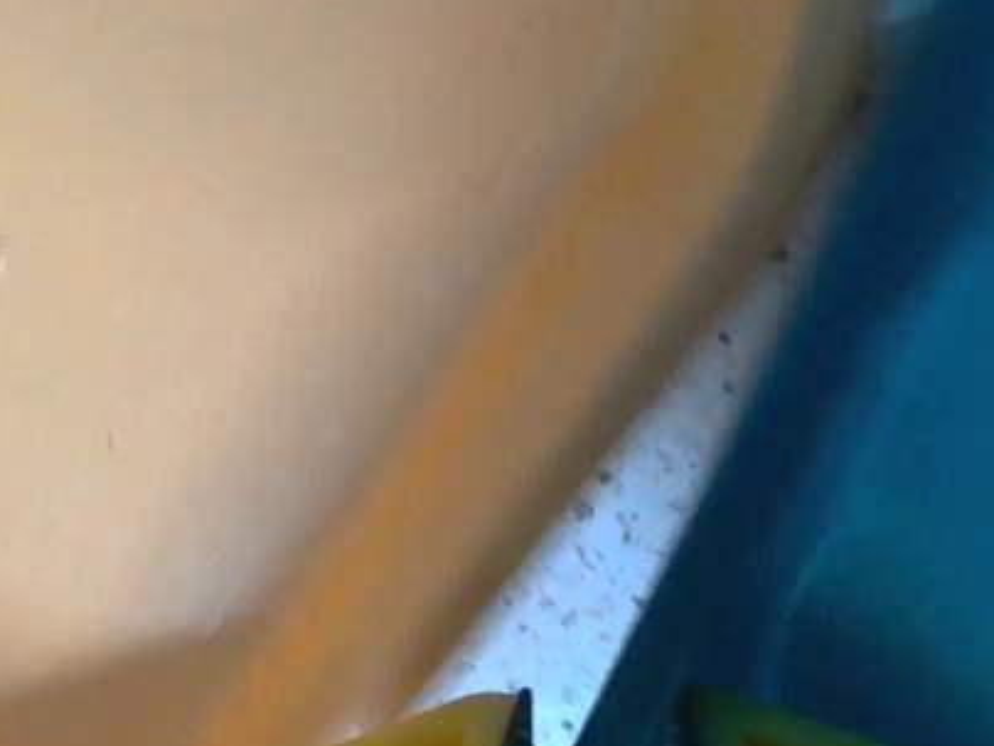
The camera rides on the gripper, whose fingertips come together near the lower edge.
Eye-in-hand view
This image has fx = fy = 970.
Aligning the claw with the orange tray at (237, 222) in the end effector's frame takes 2 inches left and 1 inch up.
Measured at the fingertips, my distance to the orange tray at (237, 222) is 4 inches.
